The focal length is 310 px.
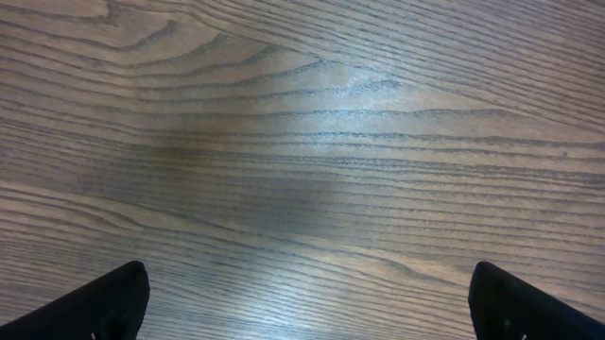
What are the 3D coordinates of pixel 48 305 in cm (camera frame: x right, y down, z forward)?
(-5.7, 3.0, 6.7)

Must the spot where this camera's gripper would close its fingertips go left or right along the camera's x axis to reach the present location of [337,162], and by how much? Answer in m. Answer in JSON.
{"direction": "right", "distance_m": 0.024}

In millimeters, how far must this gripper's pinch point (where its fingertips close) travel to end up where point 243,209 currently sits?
123

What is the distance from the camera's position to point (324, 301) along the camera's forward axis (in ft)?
0.753

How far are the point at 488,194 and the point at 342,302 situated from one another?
135 mm

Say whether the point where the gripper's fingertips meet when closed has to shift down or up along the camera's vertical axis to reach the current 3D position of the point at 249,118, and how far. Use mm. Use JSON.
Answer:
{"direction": "up", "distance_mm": 68}

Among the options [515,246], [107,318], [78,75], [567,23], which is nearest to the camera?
[107,318]

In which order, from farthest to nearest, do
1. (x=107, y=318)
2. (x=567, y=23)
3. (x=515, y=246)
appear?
(x=515, y=246) > (x=567, y=23) > (x=107, y=318)

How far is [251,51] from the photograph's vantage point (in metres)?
0.194

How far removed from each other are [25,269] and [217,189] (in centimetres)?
14.2

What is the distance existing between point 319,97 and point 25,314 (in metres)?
0.251

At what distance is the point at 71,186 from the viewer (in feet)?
0.652

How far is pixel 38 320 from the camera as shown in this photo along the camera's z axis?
0.062m

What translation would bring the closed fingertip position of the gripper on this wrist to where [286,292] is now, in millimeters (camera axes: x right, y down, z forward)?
(-12, 56, 130)

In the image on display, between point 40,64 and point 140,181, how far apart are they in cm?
9.0

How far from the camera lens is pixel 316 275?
0.739 feet

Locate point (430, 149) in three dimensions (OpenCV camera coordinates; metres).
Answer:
(0.089, -0.015, 0.215)

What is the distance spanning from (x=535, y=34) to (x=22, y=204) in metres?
0.360

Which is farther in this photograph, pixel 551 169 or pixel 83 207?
pixel 551 169

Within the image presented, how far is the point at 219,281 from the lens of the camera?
22.0cm

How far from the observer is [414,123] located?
21.1 centimetres

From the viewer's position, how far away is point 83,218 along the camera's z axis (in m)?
0.203

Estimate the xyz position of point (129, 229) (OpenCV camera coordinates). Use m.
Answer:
(-0.119, 0.039, 0.207)

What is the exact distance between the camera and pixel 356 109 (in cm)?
20.6

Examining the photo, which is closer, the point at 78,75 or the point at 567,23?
the point at 78,75

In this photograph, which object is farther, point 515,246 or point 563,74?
point 515,246

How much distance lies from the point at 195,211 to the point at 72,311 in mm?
144
